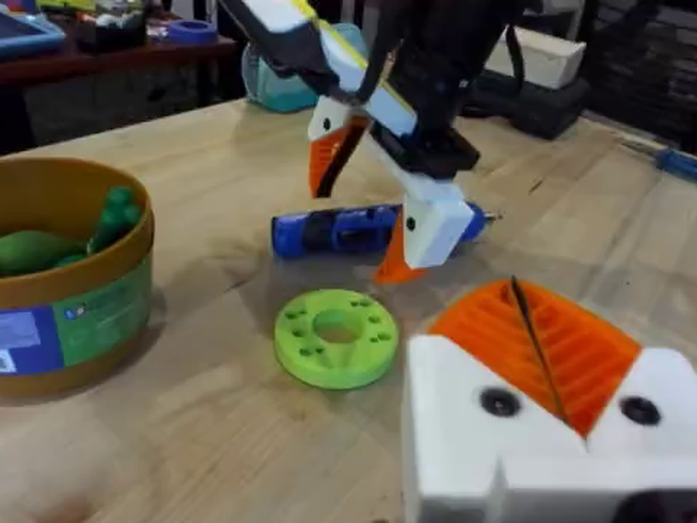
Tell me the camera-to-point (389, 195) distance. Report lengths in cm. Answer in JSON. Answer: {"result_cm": 58.4}
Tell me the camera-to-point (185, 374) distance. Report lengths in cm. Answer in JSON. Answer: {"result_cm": 35.4}
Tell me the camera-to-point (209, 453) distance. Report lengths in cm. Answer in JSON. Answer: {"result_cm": 30.9}
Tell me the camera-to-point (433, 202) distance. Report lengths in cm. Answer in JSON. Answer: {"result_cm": 35.0}
